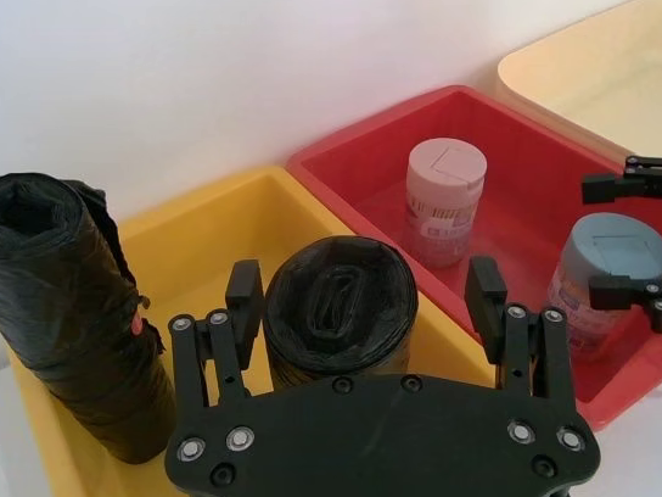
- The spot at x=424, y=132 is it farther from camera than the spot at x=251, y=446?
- Yes
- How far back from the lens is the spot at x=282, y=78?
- About 31.6 cm
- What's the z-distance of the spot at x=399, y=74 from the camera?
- About 37.3 cm
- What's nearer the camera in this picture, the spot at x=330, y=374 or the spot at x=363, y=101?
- The spot at x=330, y=374
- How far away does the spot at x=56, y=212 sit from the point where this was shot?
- About 16.8 cm
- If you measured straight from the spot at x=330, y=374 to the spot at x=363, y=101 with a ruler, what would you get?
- About 29.0 cm
